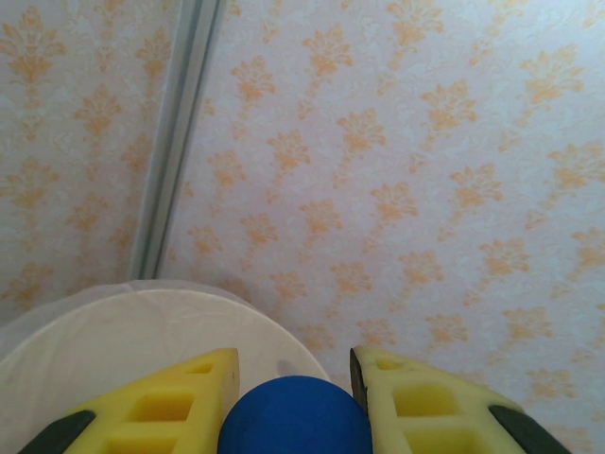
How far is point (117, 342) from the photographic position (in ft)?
1.15

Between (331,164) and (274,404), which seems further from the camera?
(331,164)

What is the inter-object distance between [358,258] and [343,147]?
14.8cm

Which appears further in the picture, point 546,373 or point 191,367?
point 546,373

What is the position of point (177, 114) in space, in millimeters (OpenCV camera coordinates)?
(-151, -141, 464)

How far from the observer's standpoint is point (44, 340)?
0.898 feet

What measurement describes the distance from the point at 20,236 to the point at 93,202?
0.09 m

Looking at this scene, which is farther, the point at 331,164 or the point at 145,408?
the point at 331,164

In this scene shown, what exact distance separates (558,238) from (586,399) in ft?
0.74

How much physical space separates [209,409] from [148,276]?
0.58 m

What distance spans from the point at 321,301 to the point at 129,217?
29.4 cm

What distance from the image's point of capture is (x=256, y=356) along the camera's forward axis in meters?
0.39

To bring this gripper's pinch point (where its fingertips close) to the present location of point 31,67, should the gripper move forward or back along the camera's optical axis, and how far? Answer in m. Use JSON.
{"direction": "forward", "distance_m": 0.192}

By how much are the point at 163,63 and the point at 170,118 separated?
0.218ft

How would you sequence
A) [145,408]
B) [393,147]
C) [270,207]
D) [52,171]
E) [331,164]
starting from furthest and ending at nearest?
[270,207] → [331,164] → [393,147] → [52,171] → [145,408]

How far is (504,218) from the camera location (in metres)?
0.41

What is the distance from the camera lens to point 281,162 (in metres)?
0.48

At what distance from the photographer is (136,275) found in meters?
0.59

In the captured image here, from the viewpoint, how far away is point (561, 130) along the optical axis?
0.36 m

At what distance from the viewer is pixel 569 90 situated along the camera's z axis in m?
0.35

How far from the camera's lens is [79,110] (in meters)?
0.35

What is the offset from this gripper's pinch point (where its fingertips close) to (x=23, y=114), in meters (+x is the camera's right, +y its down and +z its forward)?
(-0.224, -0.126, 0.205)

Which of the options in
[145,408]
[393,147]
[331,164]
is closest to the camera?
[145,408]

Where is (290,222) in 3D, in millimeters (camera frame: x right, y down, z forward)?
(-10, -7, 505)

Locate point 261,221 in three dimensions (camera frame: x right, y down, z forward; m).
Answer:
(-0.051, -0.008, 0.519)

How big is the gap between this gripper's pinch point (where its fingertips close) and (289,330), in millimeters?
500

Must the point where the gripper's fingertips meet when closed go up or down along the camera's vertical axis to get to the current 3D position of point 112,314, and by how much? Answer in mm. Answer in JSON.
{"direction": "down", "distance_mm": 42}
